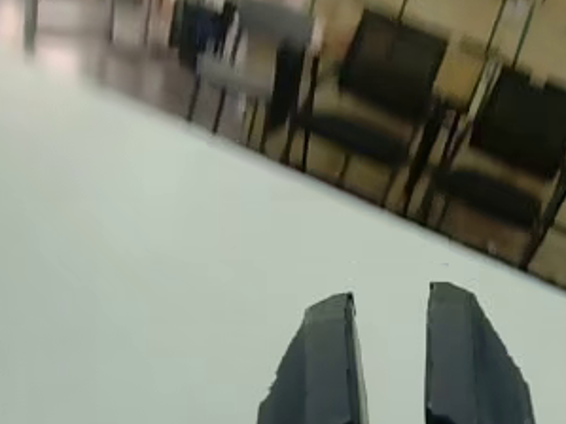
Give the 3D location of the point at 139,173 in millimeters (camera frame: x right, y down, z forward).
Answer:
(-132, -33, 592)

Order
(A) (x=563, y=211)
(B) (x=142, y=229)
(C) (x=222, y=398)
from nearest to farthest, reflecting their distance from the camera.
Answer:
(C) (x=222, y=398) < (B) (x=142, y=229) < (A) (x=563, y=211)

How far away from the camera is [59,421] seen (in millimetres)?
267

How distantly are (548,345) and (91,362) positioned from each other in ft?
1.189

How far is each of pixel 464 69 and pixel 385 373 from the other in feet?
9.276

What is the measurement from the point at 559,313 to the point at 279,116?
218.6 cm

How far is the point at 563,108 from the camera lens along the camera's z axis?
2399mm

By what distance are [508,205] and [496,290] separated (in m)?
1.827

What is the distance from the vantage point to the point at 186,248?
1.520ft

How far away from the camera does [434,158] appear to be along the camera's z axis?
2640 millimetres

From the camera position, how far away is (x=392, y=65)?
2741 millimetres

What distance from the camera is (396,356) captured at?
1.246 ft

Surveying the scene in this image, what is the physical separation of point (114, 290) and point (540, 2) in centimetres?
272.6

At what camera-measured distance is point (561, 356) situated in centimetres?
44.2

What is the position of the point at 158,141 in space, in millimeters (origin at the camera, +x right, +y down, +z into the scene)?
(-135, -75, 704)

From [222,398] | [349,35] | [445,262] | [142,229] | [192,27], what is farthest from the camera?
[192,27]

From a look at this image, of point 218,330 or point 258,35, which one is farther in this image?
point 258,35

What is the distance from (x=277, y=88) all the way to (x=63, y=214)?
7.160 ft

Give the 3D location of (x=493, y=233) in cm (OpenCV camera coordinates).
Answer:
(96.2, 8.1, 251.6)

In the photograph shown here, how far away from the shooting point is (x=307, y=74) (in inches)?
105.90

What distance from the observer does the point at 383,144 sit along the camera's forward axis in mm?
2433

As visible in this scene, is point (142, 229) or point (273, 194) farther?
point (273, 194)
